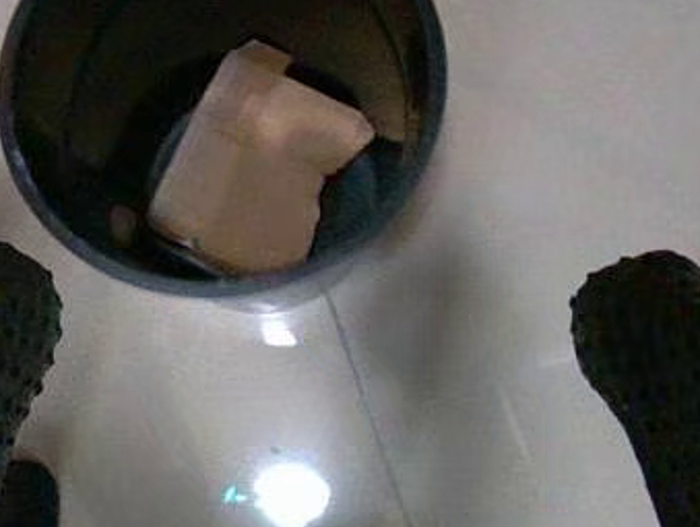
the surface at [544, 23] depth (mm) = 692
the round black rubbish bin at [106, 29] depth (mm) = 536
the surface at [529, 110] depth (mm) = 682
